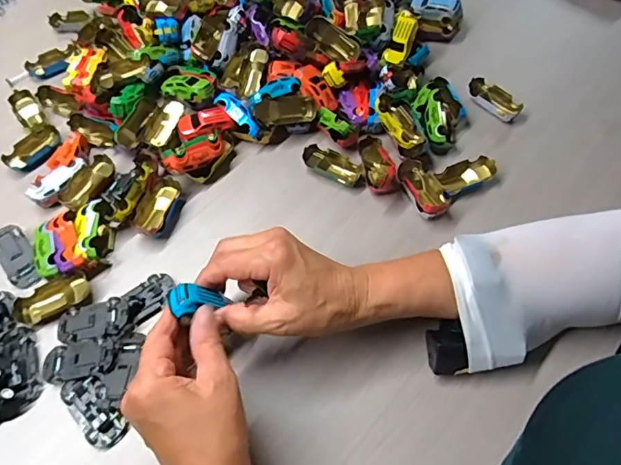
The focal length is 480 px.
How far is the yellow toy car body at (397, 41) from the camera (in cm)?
55.4
